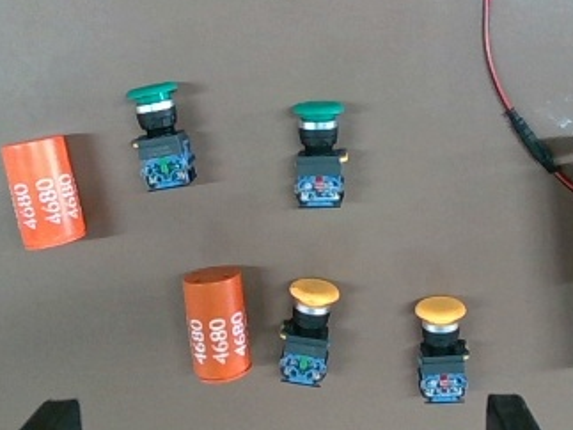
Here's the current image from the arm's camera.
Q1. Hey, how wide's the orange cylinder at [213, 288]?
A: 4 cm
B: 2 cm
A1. A

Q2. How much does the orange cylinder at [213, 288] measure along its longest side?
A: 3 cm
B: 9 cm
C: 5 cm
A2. B

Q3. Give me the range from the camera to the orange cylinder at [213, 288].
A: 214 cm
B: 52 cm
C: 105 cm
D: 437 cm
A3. B

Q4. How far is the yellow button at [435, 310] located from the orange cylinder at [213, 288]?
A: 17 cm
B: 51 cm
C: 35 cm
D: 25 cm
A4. A

